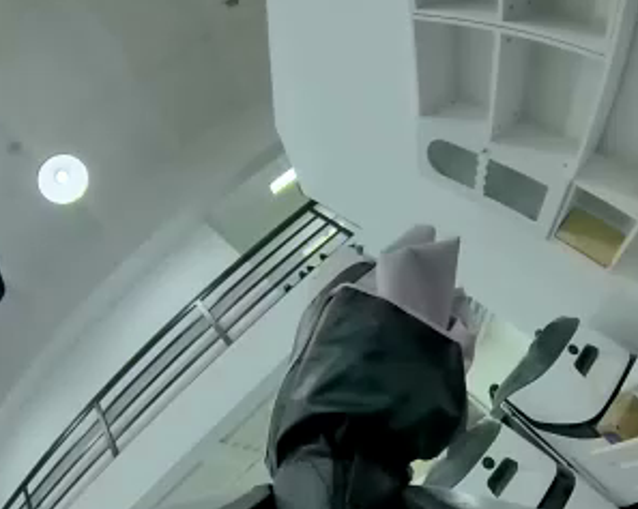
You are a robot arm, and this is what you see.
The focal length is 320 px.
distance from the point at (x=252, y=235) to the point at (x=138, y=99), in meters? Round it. 2.30
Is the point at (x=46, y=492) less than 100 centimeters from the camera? no
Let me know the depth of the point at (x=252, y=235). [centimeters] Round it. 473
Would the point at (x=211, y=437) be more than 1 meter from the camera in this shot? yes
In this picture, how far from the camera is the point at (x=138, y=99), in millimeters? 3556
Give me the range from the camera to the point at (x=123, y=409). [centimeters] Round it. 271
